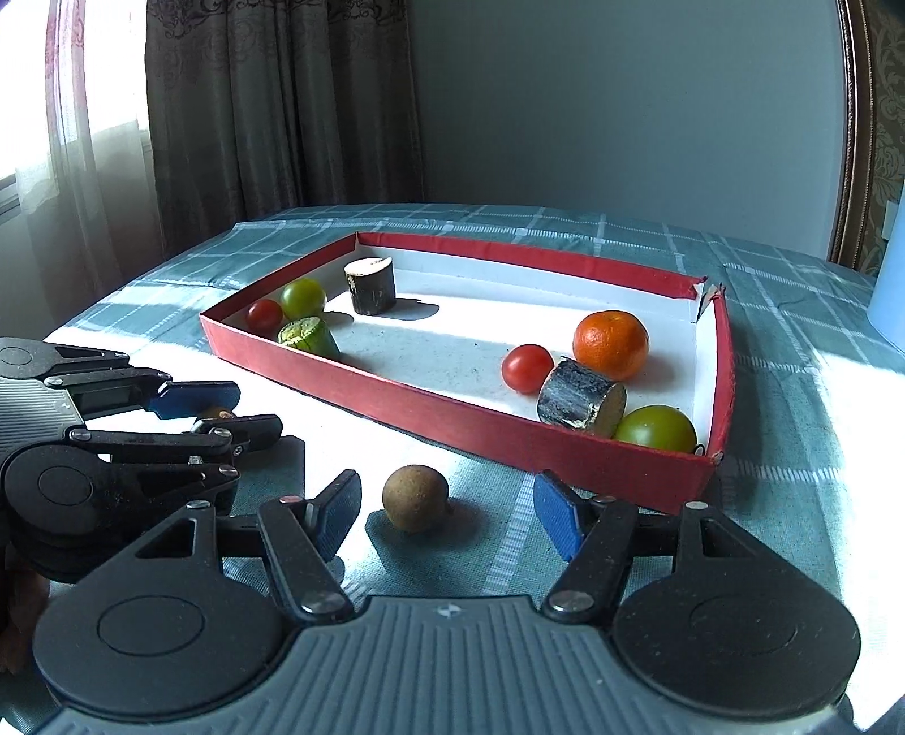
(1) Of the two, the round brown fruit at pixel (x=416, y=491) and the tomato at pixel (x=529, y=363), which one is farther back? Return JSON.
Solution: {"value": "tomato"}
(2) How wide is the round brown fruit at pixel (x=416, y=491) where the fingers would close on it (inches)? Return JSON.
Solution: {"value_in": 1.0}
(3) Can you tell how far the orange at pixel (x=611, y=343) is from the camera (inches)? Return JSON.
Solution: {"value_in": 8.4}
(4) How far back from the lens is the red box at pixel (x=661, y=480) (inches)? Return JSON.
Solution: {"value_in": 5.6}
